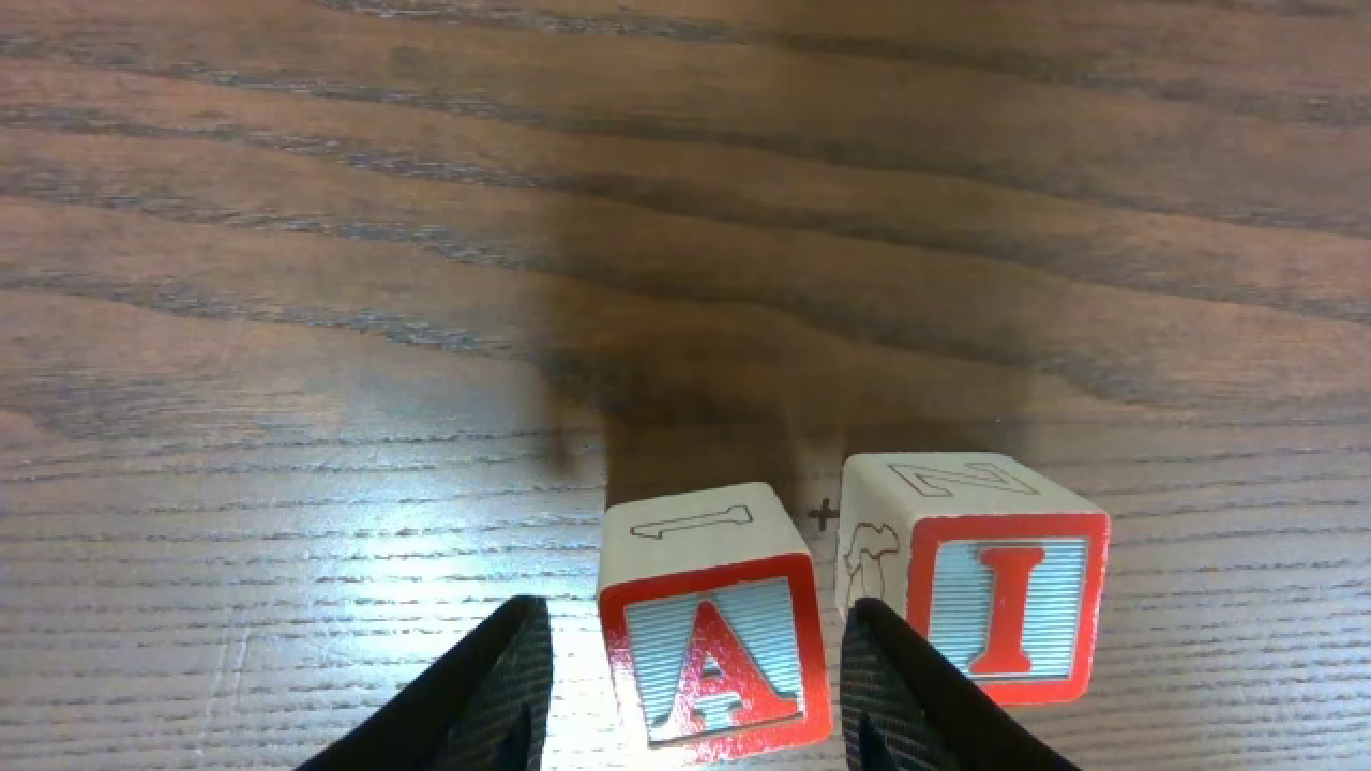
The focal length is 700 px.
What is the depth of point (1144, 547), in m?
0.133
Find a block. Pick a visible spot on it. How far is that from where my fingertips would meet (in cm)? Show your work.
Where the fingertips would meet: at (683, 632), depth ≈ 9.5 cm
Block: at (973, 542), depth ≈ 9.4 cm
Ahead = object depth − fingertip depth = 9.4 − 9.5 = -0.1 cm
Right of the fingertips ≈ 3.9 cm
Down from the fingertips ≈ -1.3 cm
Distance = √(ahead² + right² + down²) = √((-0.1)² + 3.9² + (-1.3)²) = 4.1 cm
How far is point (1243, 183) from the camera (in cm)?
12.1
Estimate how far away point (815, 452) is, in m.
0.123
